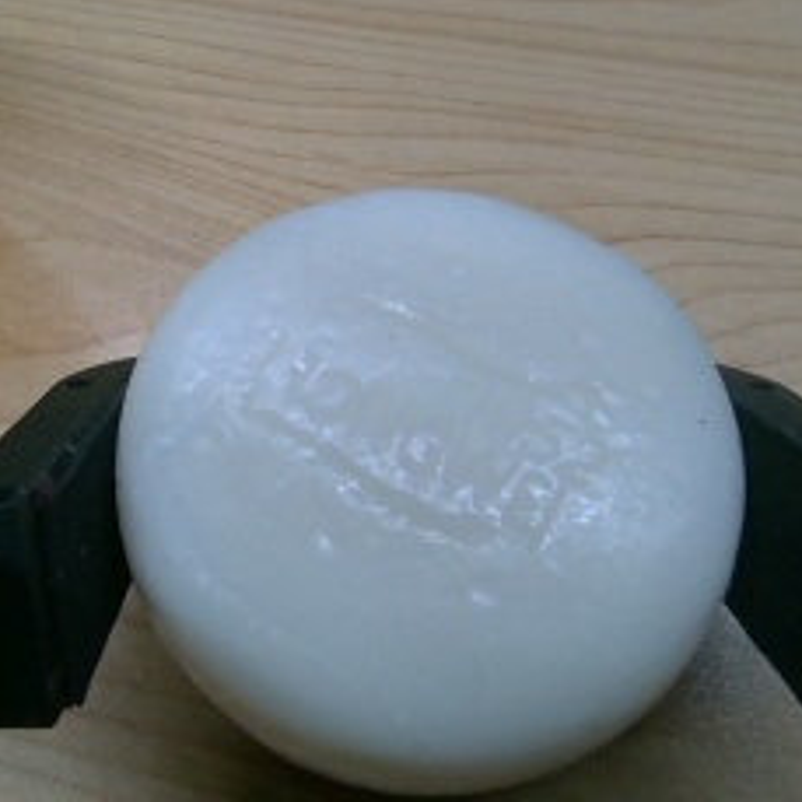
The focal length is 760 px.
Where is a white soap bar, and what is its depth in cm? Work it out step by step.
Location: (432, 464)
Opposite edges: (120, 490), (740, 490)
Span in the image = 740 - 120 = 620 px
True span ≈ 5.7 cm
Distance from the camera = focal length · true span / span in the image = 760 · 5.7 / 620 = 7.0 cm
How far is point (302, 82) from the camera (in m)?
0.15
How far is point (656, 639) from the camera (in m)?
0.06
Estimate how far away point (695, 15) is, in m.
0.15
